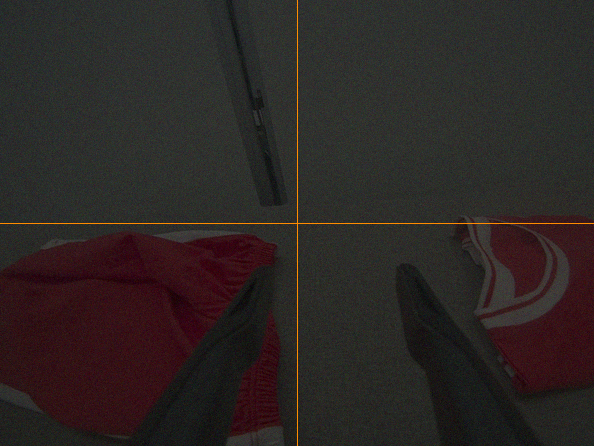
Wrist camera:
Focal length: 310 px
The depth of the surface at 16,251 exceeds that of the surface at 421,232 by 14.3 centimeters.
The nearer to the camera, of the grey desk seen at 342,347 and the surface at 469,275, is the grey desk seen at 342,347.
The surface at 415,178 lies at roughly 67.1 centimeters from the camera.
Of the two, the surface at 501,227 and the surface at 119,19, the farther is the surface at 119,19.
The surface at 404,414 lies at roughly 15.6 centimeters from the camera.
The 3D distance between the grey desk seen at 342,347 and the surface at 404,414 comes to 5.7 centimeters.
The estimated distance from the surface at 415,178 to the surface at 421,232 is 39.2 centimeters.
